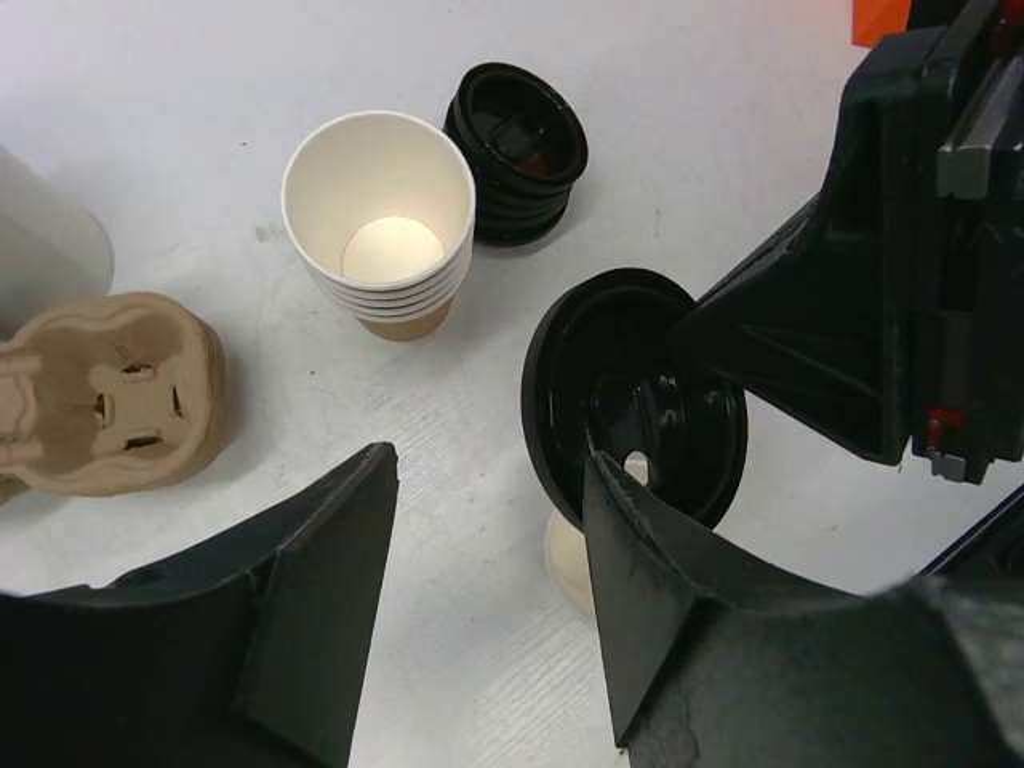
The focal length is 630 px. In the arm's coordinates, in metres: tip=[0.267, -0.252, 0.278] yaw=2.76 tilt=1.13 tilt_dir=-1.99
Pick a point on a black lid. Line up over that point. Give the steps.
Black lid: at (605, 391)
Where the gripper would land: (471, 515)
Error right in the picture: about 0.042 m
Error up in the picture: about 0.032 m
Picture right, in the arm's axes = (cos(yaw), sin(yaw)) = (cos(2.76), sin(2.76)) = (-0.928, 0.372)
Picture up, in the arm's axes = (-sin(yaw), cos(yaw)) = (-0.372, -0.928)
Move = error right * picture right + error up * picture up = 0.042 * (-0.928, 0.372) + 0.032 * (-0.372, -0.928) = (-0.051, -0.014) m
Goal = tip + move = (0.267, -0.252) + (-0.051, -0.014) = (0.216, -0.266) m
Length of the move = sqrt((-0.051)^2 + (-0.014)^2) = 0.053 m
Already lined up (within 0.02 m)? 0.053 >= 0.02, so no
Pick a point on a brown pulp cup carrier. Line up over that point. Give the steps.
Brown pulp cup carrier: at (112, 383)
Where the gripper would land: (471, 515)
Error right in the picture: about -0.216 m
Error up in the picture: about 0.072 m
Picture right, in the arm's axes = (cos(yaw), sin(yaw)) = (cos(2.76), sin(2.76)) = (-0.928, 0.372)
Picture up, in the arm's axes = (-sin(yaw), cos(yaw)) = (-0.372, -0.928)
Move = error right * picture right + error up * picture up = -0.216 * (-0.928, 0.372) + 0.072 * (-0.372, -0.928) = (0.174, -0.147) m
Goal = tip + move = (0.267, -0.252) + (0.174, -0.147) = (0.441, -0.399) m
Length of the move = sqrt(0.174^2 + (-0.147)^2) = 0.228 m
Already lined up (within 0.02 m)? 0.228 >= 0.02, so no
